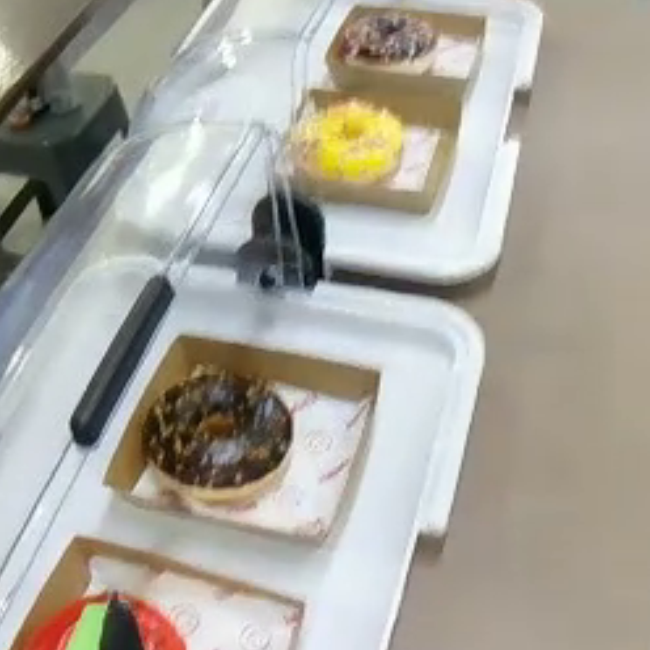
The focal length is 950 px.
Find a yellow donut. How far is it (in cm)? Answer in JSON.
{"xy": [349, 142], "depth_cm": 77.0}
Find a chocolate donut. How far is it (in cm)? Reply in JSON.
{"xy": [221, 431], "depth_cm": 57.5}
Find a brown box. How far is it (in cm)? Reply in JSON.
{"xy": [425, 108], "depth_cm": 83.7}
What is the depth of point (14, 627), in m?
0.514
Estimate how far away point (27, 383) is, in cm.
39.7
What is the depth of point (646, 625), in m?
0.504
